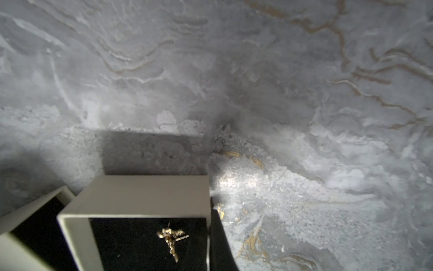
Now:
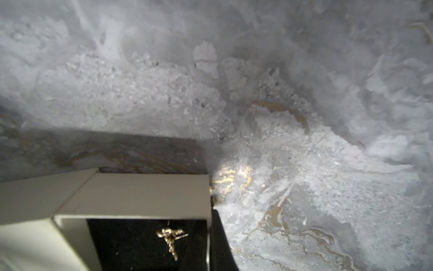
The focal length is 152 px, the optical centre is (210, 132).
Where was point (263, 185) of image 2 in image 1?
[236, 218]
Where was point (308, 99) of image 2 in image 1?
[260, 146]
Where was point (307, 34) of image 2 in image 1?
[248, 97]
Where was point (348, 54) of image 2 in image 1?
[288, 108]
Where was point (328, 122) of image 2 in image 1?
[283, 163]
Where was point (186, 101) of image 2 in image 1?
[157, 154]
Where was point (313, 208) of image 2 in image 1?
[288, 236]
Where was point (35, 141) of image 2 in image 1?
[41, 192]
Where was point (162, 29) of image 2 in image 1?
[130, 105]
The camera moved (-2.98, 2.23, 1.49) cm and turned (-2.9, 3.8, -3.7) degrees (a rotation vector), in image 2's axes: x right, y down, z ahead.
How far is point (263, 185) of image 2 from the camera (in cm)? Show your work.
Same point in image 1: (236, 218)
Lens distortion: small, but non-square pixels can throw off triangulation
Estimated depth: about 10.7 cm
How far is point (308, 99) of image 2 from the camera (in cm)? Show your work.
Same point in image 1: (260, 146)
Lens distortion: small
Corrected for the turn = (260, 146) rotated by (2.9, -3.8, 3.7) degrees = (248, 141)
Disparity in x = 248 - 308 = -60 px
Pixels from centre = 248 - 210 = 38 px
Depth = (focal length * move right - pixels from centre * move ahead) / disparity = (152 * (-2.98) - 38 * 1.49) / (-60) = (-452.96 - 56.62) / (-60) = -509.58 / (-60) = 8.5 cm
